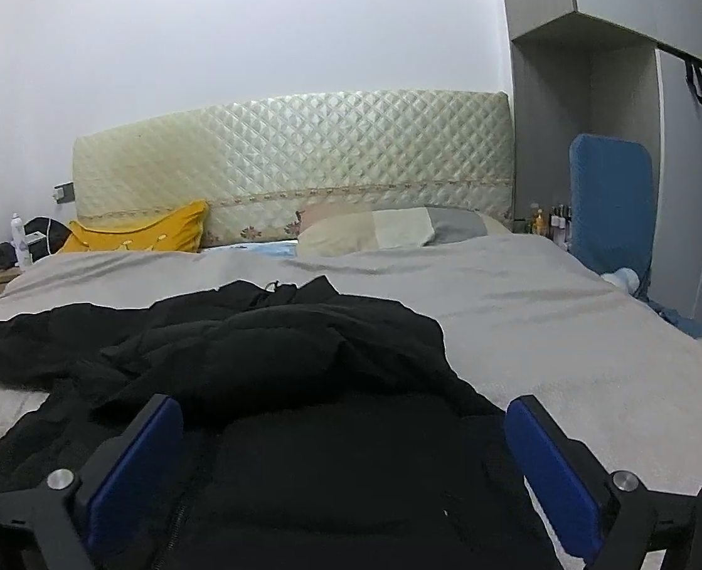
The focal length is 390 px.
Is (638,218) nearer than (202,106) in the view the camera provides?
Yes

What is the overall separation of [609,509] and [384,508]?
9.28 inches

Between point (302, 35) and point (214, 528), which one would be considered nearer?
point (214, 528)

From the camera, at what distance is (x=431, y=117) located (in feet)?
4.063

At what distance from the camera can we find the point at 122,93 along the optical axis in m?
1.234

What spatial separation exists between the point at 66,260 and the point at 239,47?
0.980 metres

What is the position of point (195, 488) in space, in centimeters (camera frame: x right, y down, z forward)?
(-12.7, 16.7, 26.7)

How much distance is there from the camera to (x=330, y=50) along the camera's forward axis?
48.35 inches

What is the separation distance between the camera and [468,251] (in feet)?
3.035

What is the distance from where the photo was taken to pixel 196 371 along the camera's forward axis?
34.0 centimetres

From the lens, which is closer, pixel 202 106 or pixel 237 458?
pixel 237 458

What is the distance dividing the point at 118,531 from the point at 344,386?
336 mm

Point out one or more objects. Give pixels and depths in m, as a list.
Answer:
- quilted cream headboard (296,156): 1.286 m
- yellow pillow (145,234): 1.169 m
- grey bedspread (566,325): 0.591 m
- large black jacket (321,438): 0.336 m

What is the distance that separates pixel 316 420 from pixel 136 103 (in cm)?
148.7

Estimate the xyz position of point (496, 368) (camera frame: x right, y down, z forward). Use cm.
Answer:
(20.0, 11.4, 49.7)

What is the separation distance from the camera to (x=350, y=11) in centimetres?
118.0

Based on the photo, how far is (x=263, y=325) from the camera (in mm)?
403

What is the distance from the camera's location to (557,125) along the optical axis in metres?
1.267
